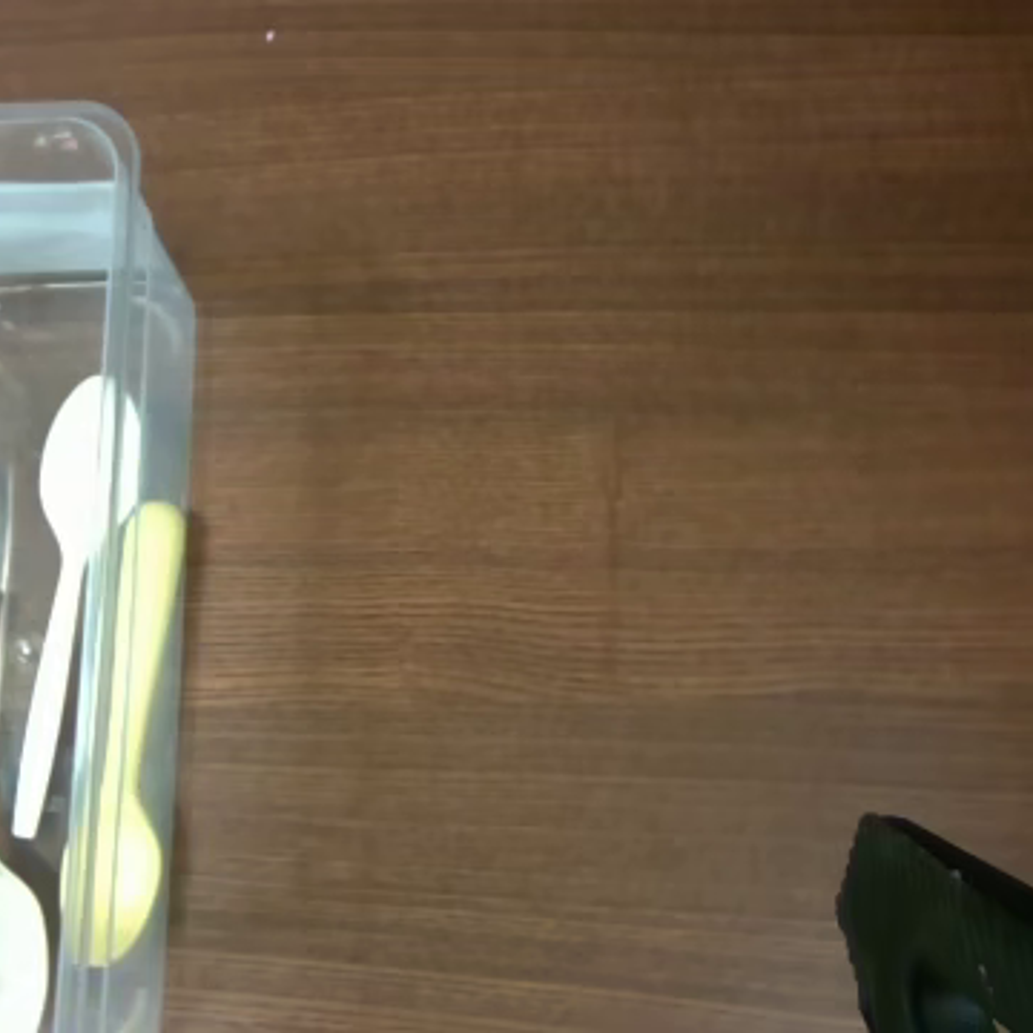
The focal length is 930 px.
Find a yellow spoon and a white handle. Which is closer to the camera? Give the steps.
Yellow spoon: at (107, 893), depth ≈ 30.0 cm
White handle: at (58, 647), depth ≈ 34.6 cm
Comparison: 30.0 < 34.6
Answer: yellow spoon
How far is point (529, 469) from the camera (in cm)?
34.7
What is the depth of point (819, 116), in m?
0.369
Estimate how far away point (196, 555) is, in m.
0.351
